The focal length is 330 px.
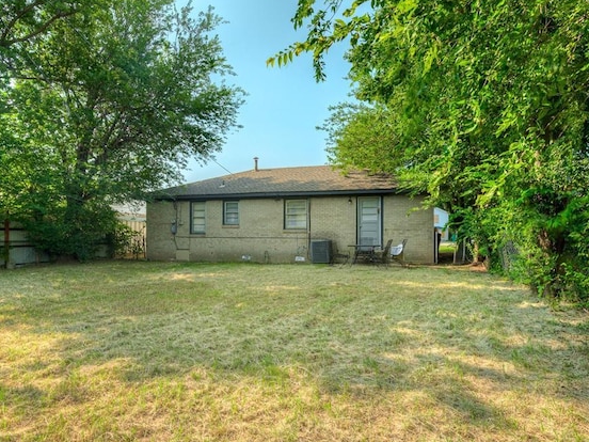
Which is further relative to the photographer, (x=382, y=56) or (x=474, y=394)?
(x=382, y=56)

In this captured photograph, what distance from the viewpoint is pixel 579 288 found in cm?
501

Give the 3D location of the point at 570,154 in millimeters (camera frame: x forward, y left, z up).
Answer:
(3916, -3146, 757)

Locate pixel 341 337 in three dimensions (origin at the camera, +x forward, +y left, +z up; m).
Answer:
(4.01, -0.57, -1.43)

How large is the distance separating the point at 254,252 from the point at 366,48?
11.2 meters

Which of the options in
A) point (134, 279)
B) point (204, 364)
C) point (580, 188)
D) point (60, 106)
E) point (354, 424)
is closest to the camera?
point (354, 424)

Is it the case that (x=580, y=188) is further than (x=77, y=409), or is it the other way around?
(x=580, y=188)

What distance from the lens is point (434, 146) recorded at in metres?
5.89

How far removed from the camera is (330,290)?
7003 mm

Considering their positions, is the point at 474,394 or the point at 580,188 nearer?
the point at 474,394

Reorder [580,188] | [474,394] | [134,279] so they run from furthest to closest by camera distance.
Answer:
1. [134,279]
2. [580,188]
3. [474,394]

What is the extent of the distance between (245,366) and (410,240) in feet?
33.7

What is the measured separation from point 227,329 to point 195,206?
1119 centimetres

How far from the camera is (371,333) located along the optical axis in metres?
4.17

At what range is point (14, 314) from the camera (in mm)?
4840

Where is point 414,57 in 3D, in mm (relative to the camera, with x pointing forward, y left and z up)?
(2862, -1009, 1382)

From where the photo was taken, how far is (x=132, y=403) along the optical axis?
2397 mm

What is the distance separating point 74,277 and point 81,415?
26.3 ft

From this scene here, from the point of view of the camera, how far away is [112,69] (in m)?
11.5

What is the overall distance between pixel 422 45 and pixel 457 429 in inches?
112

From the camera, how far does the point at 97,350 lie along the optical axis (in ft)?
11.2

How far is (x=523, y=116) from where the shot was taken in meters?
2.83

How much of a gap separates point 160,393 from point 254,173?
15047 millimetres
